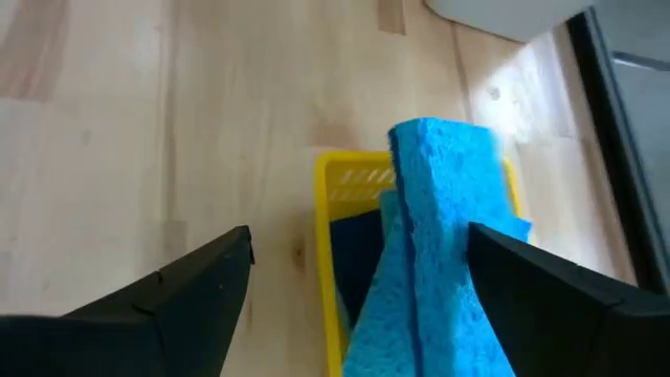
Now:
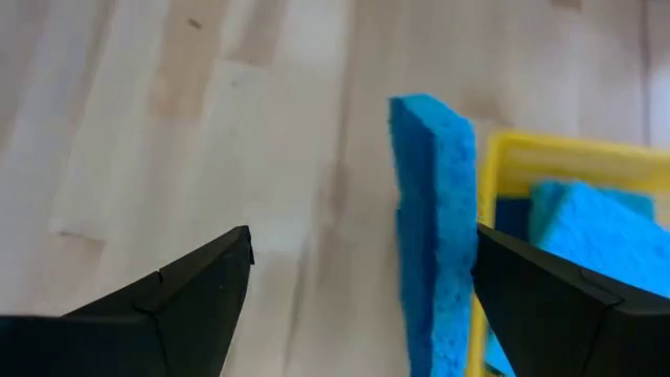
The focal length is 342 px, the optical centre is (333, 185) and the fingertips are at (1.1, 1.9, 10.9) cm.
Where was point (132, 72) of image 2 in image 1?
out of view
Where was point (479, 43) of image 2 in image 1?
[317, 63]
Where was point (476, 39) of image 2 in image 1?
[313, 58]
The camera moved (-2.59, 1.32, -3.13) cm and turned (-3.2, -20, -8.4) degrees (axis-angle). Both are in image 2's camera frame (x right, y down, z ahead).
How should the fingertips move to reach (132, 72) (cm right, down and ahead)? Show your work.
In image 1: out of view, so can't triangulate
Estimated depth ≈ 24.7 cm
Right of the camera ≈ -14.7 cm
Down from the camera ≈ -8.2 cm
From the fingertips = (right, down, depth) - fingertips = (-14.7, -8.2, 24.7) - (1.1, 1.9, 10.9) = (-15.8, -10.1, 13.8) cm
Between the fingers? no
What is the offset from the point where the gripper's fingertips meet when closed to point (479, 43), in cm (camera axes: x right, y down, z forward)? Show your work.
In image 1: (317, 63)
Lens distortion: small, but there's too little parallax to triangulate reliably
Estimated depth ≈ 24.8 cm
Right of the camera ≈ 10.8 cm
Down from the camera ≈ -10.4 cm
From the fingertips = (right, down, depth) - fingertips = (10.8, -10.4, 24.8) - (1.1, 1.9, 10.9) = (9.7, -12.3, 13.9) cm
Between the fingers? no
